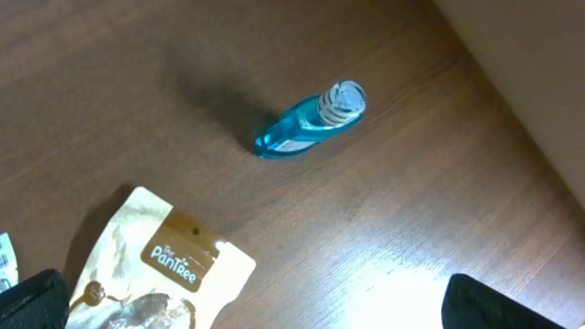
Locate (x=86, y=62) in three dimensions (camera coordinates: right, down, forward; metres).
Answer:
(-0.236, -0.117, 0.422)

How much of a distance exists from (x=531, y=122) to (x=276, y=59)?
0.39 meters

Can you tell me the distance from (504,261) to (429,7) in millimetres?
373

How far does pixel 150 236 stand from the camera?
0.38 m

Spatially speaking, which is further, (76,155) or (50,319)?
(76,155)

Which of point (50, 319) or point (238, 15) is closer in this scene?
point (50, 319)

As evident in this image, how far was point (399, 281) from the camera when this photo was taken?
50.1 cm

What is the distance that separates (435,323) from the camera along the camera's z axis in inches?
19.94

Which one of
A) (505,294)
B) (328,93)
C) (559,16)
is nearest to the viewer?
(328,93)

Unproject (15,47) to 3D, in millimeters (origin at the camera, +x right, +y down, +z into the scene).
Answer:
(-308, -130, 400)

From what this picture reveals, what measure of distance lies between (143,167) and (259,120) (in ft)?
0.48

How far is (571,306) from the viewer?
1.890 feet

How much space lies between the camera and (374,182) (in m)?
0.51

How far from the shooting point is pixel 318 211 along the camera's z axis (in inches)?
18.99

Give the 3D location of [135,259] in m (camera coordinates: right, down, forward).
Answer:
(-0.154, 0.093, 0.375)

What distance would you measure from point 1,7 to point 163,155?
0.25m

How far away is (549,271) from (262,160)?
0.43 metres

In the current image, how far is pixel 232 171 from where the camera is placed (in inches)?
17.96

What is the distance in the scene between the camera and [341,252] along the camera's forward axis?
1.585 ft

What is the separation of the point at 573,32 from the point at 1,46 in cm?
66.0

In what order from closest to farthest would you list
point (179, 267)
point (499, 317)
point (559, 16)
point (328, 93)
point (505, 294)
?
point (499, 317)
point (328, 93)
point (179, 267)
point (559, 16)
point (505, 294)

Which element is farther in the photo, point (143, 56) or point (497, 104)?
point (497, 104)

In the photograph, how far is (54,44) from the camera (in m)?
0.41
